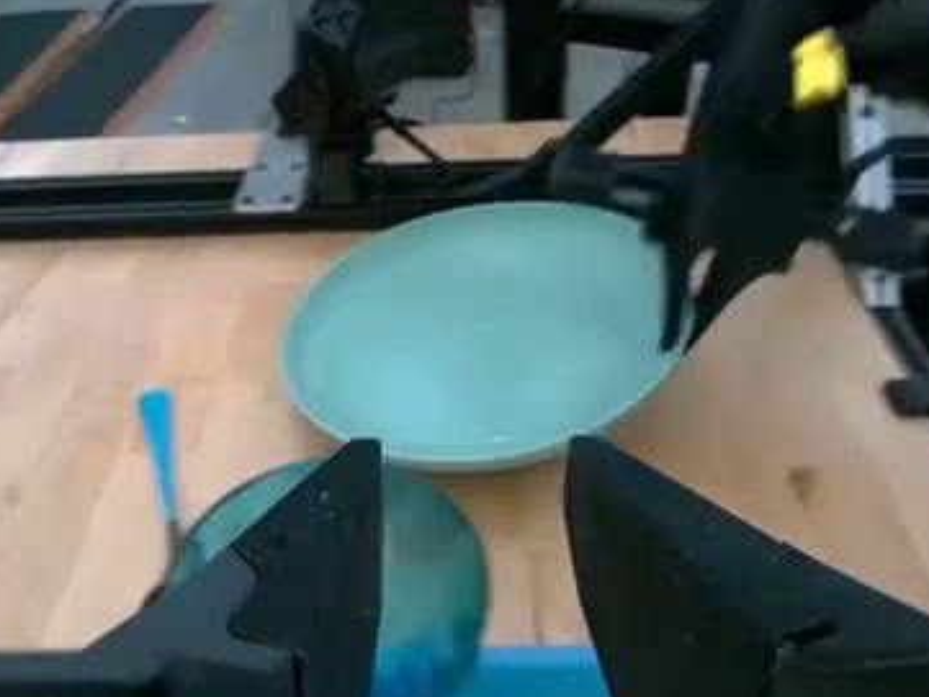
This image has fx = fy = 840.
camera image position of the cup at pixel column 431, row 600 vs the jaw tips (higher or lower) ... Lower.
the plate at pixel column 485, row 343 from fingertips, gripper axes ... Right 4.5 cm, down 13.3 cm and forward 40.9 cm.
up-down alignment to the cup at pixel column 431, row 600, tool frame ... Down 9.2 cm.
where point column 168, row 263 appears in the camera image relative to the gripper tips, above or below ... Above.
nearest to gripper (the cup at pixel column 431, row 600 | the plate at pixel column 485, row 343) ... The cup.
